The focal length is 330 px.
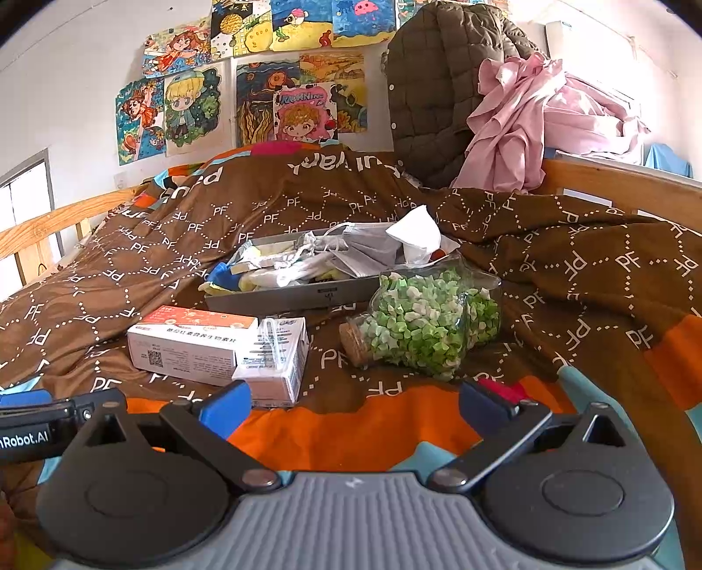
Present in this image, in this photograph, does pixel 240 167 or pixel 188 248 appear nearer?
pixel 188 248

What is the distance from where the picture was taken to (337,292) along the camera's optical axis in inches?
15.96

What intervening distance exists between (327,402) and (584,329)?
0.854 ft

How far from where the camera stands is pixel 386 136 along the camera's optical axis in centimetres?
120.8

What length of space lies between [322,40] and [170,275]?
1154 mm

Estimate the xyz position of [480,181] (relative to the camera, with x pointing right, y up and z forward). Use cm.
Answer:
(25.5, 25.3, 59.6)

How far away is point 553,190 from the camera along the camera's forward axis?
53.1 cm

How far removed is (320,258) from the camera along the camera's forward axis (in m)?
0.44

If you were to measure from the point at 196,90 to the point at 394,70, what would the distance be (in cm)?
79.8

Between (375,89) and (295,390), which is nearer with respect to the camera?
(295,390)

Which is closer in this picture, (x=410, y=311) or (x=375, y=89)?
(x=410, y=311)

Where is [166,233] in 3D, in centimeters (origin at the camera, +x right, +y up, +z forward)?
(-41.0, 15.5, 61.1)

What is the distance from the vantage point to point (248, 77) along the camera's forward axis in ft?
3.34

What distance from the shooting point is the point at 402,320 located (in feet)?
1.04

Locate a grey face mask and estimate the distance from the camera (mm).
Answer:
(360, 254), 430 mm

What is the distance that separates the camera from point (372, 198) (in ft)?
2.35

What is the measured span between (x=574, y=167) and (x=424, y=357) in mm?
479

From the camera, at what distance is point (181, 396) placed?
0.25 meters
